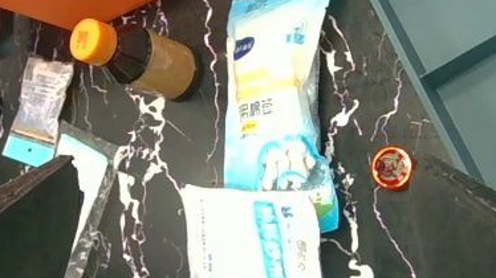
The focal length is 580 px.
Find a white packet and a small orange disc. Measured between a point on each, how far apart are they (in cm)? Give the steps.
White packet: pixel (251, 228), depth: about 35.1 cm
Small orange disc: pixel (391, 164), depth: about 33.8 cm
Gap in the image plane: about 9.2 cm
Depth gap = 35.1 - 33.8 = 1.3 cm
Distance = sqrt(gap in the image plane^2 + depth gap^2) = sqrt(9.2^2 + 1.3^2) = 9.3 cm
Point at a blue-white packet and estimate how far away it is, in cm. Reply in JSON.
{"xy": [275, 159], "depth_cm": 36.2}
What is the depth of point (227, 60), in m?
0.431
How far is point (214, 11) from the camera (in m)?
0.449
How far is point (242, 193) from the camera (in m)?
0.361
